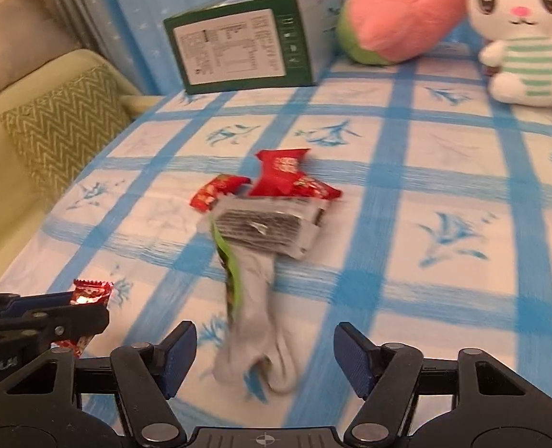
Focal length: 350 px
larger camera distance the surface at <536, 137> or the surface at <263, 232>: the surface at <536, 137>
estimated depth of the surface at <148, 72>: 48.5 in
the surface at <111, 299> distance from viewpoint: 9.9 in
sensor-to-surface at <202, 169> distance: 13.7 in
farther from camera (the surface at <127, 18> vs the surface at <297, 193>): the surface at <127, 18>
distance between the surface at <263, 232> and the surface at <148, 72>: 49.1 in
